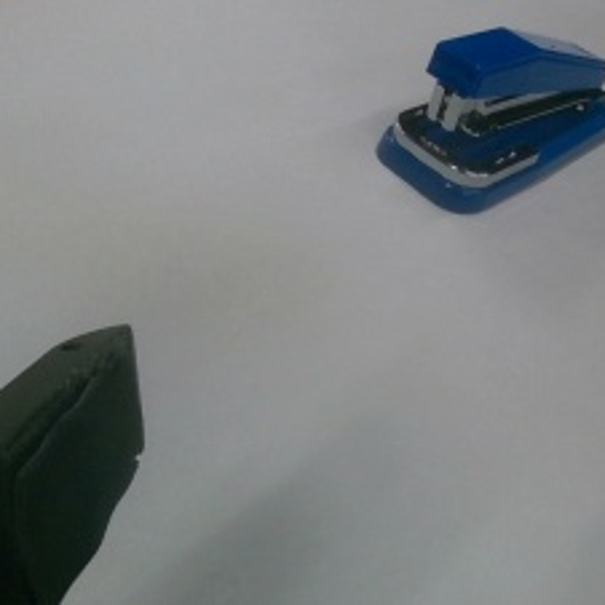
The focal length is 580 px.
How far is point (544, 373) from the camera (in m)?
0.191
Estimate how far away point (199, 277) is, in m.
0.199
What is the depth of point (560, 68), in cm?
24.6
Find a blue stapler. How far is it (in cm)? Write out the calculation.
Position in the image: (515, 116)
Edges: (389, 168), (589, 54)
Span in the image = sqrt((589 - 389)^2 + (168 - 54)^2) = 230 px
Actual span: about 10.5 cm
Distance from the camera = focal length * actual span / span in the image = 580 * 10.5 / 230 = 26.5 cm
